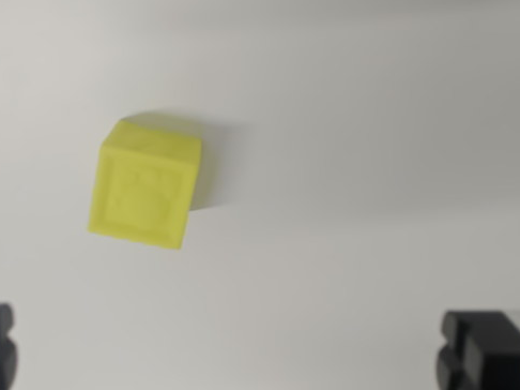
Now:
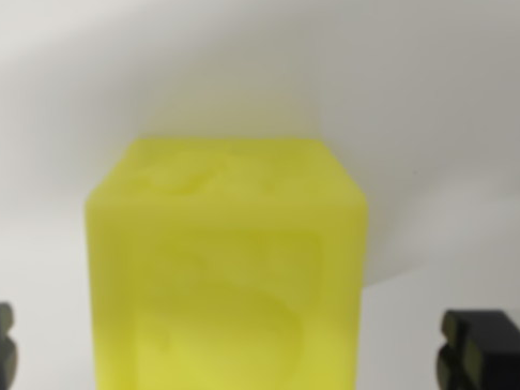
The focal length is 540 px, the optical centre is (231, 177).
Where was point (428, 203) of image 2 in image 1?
[242, 175]
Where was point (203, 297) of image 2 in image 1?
[136, 188]
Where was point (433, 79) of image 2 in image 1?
[253, 124]
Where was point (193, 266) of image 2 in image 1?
[134, 176]
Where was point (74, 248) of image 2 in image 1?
[81, 164]
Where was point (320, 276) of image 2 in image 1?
[177, 189]
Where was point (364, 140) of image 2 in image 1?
[220, 143]
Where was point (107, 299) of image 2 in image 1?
[102, 182]
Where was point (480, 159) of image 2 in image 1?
[267, 161]
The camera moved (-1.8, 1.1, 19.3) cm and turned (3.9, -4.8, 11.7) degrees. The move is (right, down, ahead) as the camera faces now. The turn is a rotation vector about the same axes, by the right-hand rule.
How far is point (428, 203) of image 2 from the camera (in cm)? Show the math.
Match in image 1: (242, 175)
Lens distortion: small
Without the rotation = (242, 175) rotated by (-3.9, 4.8, -11.7) degrees = (290, 205)
Parallax in x = 290 − 428 = -138 px
Pixels from centre = 290 − 231 = 59 px
Depth = (focal length × move right − pixels from centre × move ahead) / parallax = (540 × (-1.8) − 59 × 19.3) / (-138) = (-972 − 1138.7) / (-138) = -2110.7 / (-138) = 15.3 cm
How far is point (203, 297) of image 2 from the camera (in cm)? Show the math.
Match in image 1: (136, 188)
Lens distortion: small
Without the rotation = (136, 188) rotated by (-3.9, 4.8, -11.7) degrees = (189, 239)
Parallax in y = 239 − 297 = -58 px
Pixels from centre = 239 − 177 = 62 px
Depth = (focal length × move down − pixels from centre × move ahead) / parallax = (540 × 1.1 − 62 × 19.3) / (-58) = (594 − 1196.6) / (-58) = -602.6 / (-58) = 10.4 cm
